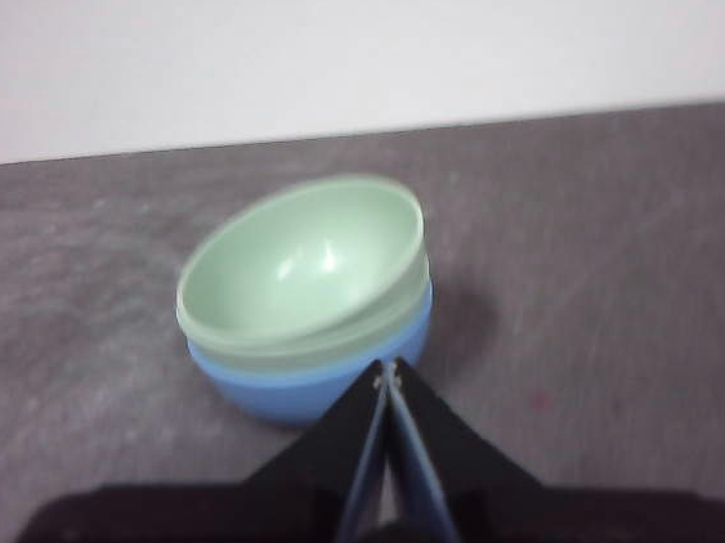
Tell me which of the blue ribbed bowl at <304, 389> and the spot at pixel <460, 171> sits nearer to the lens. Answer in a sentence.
Of the blue ribbed bowl at <304, 389> and the spot at pixel <460, 171>, nearest the camera position is the blue ribbed bowl at <304, 389>.
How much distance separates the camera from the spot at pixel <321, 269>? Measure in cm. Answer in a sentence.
Relative to the camera, the spot at pixel <321, 269> sits at a depth of 36.8 centimeters.
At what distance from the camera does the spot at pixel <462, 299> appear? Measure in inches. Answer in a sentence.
The distance from the camera to the spot at pixel <462, 299> is 15.7 inches.
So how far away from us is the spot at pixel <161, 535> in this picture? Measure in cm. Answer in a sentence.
Seen from the camera, the spot at pixel <161, 535> lies at a depth of 5.4 centimeters.
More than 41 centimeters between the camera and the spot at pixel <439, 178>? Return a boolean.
true
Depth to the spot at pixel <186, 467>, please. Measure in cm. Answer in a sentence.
Along the camera's viewing axis, the spot at pixel <186, 467> is 31.0 centimeters out.
